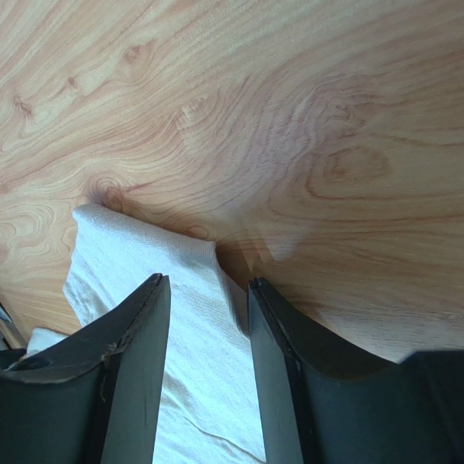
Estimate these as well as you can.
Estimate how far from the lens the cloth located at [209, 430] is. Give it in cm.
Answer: 24.7 cm
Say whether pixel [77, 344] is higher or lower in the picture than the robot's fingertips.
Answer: lower
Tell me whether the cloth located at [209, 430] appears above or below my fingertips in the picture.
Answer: below
